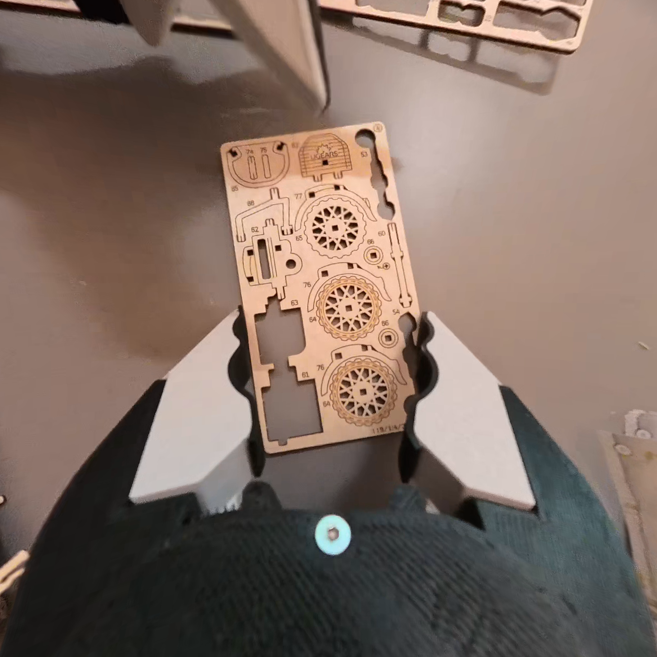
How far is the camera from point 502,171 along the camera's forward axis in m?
0.158

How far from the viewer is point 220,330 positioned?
11.3cm

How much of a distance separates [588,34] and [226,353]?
0.848 ft

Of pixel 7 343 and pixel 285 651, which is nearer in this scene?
pixel 285 651

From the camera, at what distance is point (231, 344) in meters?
0.104

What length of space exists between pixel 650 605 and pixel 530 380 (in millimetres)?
114

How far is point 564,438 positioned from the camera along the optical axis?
0.143 metres

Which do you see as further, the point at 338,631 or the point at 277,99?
the point at 277,99

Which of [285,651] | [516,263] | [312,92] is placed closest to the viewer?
[285,651]

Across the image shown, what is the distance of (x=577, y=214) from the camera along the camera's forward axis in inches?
6.06

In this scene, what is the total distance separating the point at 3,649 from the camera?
0.041 m

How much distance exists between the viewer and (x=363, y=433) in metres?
0.146

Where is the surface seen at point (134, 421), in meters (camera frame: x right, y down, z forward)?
(-0.050, 0.024, 0.075)

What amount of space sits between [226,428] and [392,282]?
0.363 ft

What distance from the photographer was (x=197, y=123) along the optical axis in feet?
0.552

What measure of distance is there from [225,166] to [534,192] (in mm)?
168

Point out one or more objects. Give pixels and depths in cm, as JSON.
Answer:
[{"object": "small wooden parts sheet", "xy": [325, 273], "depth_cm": 15.4}, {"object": "grey table", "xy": [513, 250], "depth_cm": 15.4}]

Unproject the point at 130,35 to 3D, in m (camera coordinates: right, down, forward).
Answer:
(-0.115, -0.170, 0.175)
